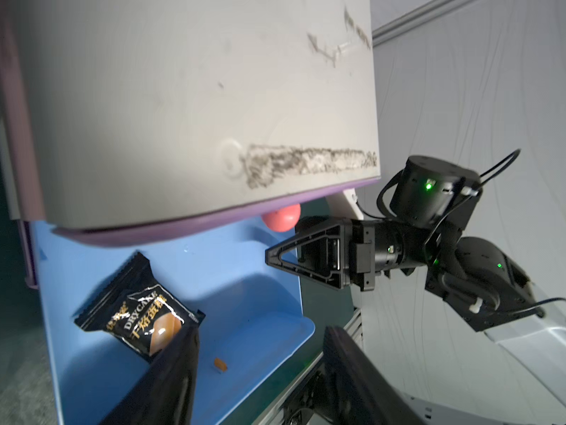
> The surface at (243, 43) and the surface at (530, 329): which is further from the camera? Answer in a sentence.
The more distant is the surface at (530, 329).
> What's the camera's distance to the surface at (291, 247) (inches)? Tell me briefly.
About 9.0 inches from the camera.
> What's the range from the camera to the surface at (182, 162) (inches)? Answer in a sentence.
The surface at (182, 162) sits about 2.1 inches away.
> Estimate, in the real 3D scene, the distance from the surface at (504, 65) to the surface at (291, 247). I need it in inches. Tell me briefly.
Somewhere around 25.4 inches.
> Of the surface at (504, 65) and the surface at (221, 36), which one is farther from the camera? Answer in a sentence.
That would be the surface at (504, 65).
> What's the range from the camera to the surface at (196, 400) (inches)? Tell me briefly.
Depth: 6.8 inches.
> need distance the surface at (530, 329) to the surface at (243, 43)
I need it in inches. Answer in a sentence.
It comes to 12.6 inches.
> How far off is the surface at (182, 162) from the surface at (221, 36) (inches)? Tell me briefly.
Looks like 1.3 inches.
